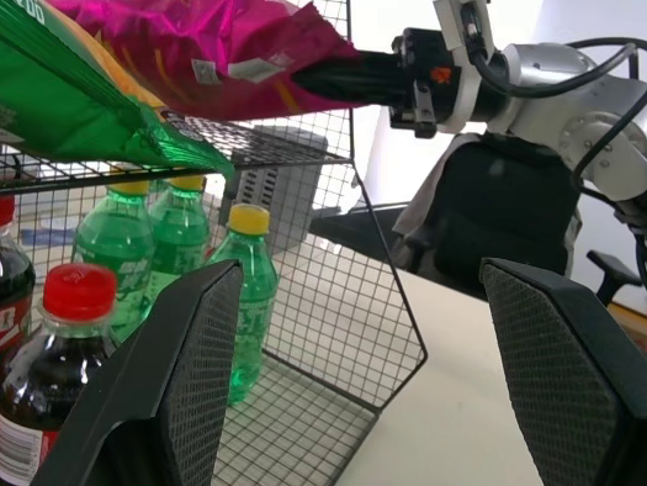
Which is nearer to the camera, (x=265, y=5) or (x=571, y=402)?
(x=571, y=402)

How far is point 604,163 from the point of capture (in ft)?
1.054

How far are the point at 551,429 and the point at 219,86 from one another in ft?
0.783

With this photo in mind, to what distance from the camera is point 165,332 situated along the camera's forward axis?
70 mm

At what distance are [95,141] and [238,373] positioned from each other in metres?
0.253

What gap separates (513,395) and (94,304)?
18.4cm

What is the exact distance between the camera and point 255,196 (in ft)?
2.176

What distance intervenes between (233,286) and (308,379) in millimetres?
367

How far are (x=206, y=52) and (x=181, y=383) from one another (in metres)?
0.220

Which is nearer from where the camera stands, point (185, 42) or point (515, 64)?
point (185, 42)

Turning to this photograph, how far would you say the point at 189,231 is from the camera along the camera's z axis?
1.303ft

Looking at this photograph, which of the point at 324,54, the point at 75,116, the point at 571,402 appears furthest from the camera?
the point at 324,54

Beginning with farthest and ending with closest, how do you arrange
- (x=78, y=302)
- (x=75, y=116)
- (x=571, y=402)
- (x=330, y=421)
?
(x=330, y=421) > (x=78, y=302) > (x=75, y=116) > (x=571, y=402)

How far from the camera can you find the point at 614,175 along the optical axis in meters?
0.323

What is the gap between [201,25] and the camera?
0.241 meters

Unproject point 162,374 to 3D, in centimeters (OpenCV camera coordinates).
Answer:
(-2.1, 1.7, 6.2)

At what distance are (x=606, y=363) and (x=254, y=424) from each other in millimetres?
344

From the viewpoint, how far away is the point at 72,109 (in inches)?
5.65

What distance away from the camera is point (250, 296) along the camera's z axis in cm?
34.7

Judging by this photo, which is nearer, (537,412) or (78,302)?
(537,412)

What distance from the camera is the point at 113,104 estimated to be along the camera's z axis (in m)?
0.151

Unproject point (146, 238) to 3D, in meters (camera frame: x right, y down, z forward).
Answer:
(-0.133, -0.003, 0.354)

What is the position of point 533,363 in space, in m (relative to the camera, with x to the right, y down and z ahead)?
(0.035, 0.020, 0.081)
